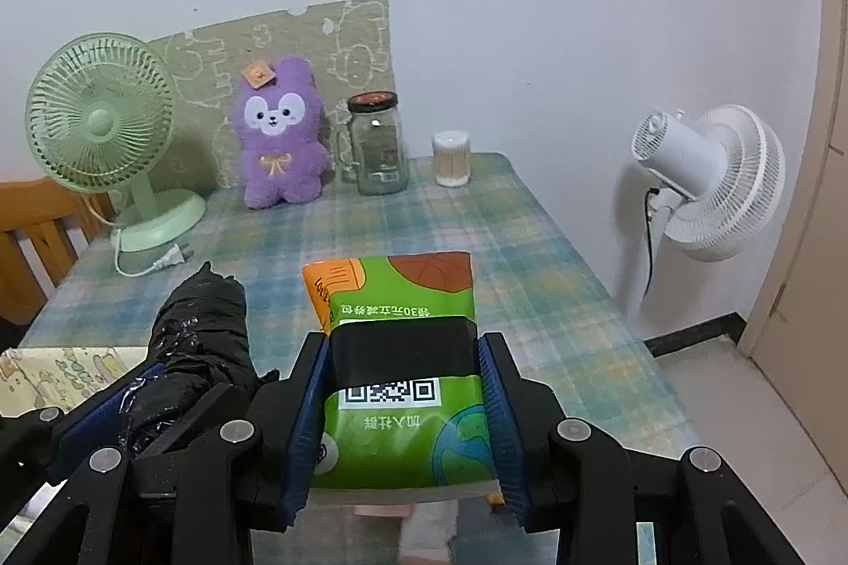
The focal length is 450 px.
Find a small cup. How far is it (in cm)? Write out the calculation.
Position in the image: (450, 147)
Edge pixels: (451, 131), (451, 187)
Size in the image = 187 − 131 = 56 px
Real size ≈ 8.1 cm
Depth = focal length × real size / size in the image = 450 × 8.1 / 56 = 65.1 cm
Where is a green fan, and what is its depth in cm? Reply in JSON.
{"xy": [99, 114], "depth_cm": 43.7}
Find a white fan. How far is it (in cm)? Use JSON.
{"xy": [720, 167], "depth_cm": 59.3}
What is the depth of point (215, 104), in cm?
65.9
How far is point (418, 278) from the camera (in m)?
0.122
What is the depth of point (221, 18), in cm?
59.0
